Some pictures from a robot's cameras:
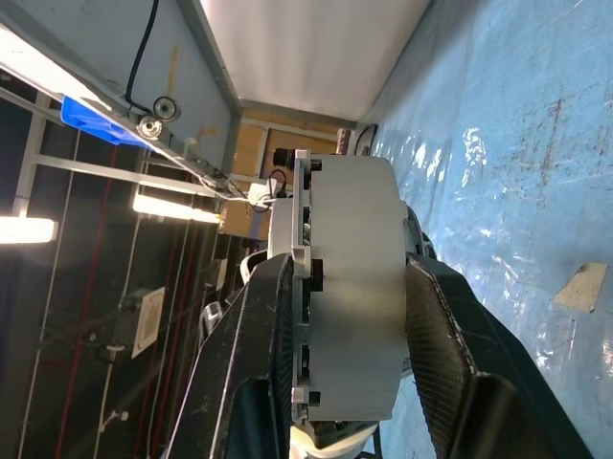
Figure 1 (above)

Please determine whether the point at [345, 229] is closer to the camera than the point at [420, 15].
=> Yes
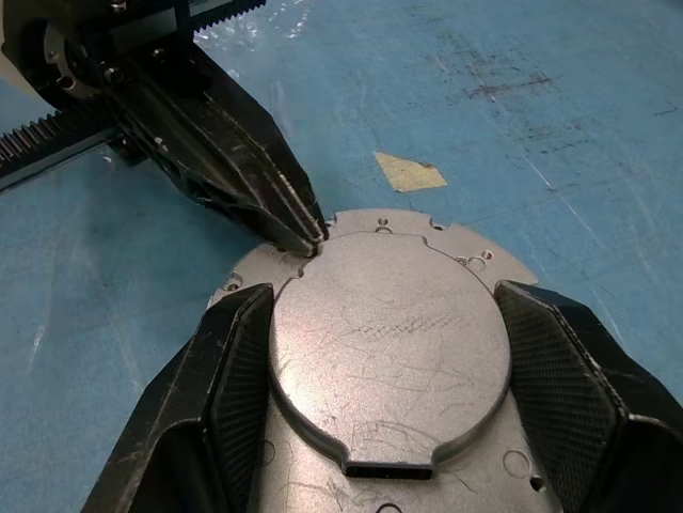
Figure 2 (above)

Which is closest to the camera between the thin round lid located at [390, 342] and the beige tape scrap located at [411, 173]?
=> thin round lid
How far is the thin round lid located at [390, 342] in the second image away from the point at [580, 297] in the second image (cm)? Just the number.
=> 10.5
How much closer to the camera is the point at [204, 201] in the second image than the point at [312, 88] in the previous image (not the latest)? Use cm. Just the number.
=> 87.2
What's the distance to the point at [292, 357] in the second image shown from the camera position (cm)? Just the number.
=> 9.0
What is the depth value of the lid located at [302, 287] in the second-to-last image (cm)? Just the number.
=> 9.3
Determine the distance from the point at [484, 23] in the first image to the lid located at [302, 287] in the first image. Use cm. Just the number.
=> 40.9
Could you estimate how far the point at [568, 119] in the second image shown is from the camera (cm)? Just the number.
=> 22.4
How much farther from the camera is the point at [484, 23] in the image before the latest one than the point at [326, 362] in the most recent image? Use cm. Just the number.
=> 29.0
